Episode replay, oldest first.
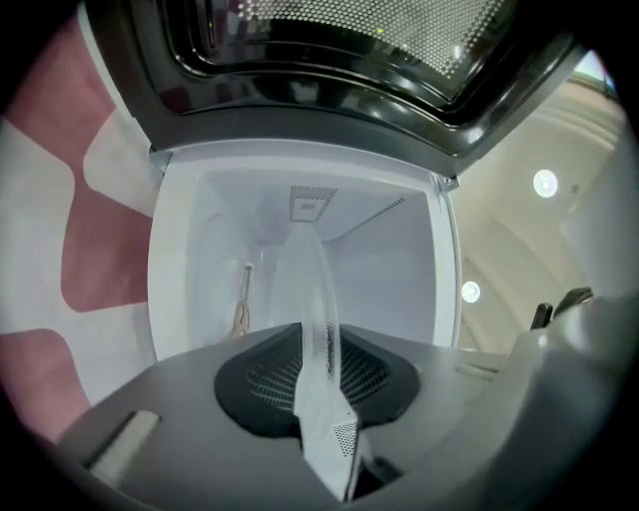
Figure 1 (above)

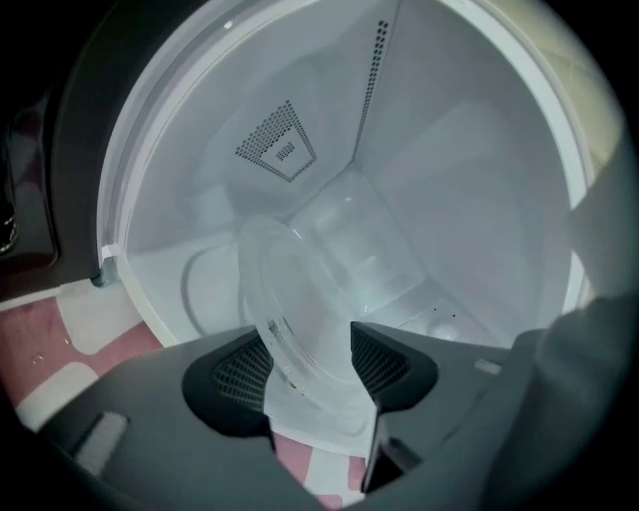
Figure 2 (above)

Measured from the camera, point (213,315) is 3.1 inches away.
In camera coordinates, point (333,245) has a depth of 12.0 inches.
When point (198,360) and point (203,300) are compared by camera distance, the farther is point (203,300).
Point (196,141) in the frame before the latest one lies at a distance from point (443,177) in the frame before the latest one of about 7.3 inches.
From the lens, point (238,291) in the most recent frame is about 4.2 inches away.
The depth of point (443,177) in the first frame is 3.8 inches.
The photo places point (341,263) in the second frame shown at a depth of 12.2 inches.
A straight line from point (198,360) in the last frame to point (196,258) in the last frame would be 2.8 inches long.
